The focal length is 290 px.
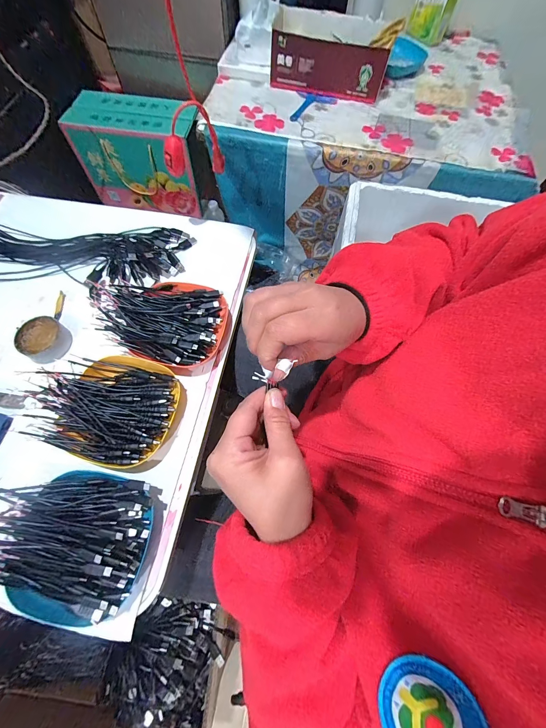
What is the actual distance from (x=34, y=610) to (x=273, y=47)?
101.4 cm

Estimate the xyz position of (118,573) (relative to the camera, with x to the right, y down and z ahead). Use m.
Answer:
(-0.158, 0.215, 0.299)

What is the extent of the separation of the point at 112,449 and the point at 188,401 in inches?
4.21

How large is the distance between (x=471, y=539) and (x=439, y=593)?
37 mm

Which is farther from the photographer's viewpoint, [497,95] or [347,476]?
[497,95]

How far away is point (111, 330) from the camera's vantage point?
40.2 centimetres

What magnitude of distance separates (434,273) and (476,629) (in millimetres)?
277

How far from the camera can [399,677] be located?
0.541 ft

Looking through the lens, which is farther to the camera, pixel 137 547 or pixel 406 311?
pixel 137 547

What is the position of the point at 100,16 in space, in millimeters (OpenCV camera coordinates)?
(-410, -823, 692)

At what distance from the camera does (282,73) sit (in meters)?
0.656

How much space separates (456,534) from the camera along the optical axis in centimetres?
18.0

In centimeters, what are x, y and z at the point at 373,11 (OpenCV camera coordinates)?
(25.4, -89.1, 73.8)

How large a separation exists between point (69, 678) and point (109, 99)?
4.405ft

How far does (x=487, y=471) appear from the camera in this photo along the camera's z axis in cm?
18.4

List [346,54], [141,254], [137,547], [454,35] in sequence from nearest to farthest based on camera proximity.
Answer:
[137,547], [141,254], [346,54], [454,35]

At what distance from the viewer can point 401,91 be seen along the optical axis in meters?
0.704

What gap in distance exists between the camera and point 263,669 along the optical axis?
20.4 centimetres

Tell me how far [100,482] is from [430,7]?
1.301 m

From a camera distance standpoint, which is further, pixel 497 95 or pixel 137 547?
pixel 497 95

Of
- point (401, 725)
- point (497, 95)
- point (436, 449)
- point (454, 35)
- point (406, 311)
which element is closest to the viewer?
point (401, 725)

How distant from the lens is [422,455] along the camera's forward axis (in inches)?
8.73

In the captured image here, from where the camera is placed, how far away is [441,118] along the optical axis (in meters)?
0.660
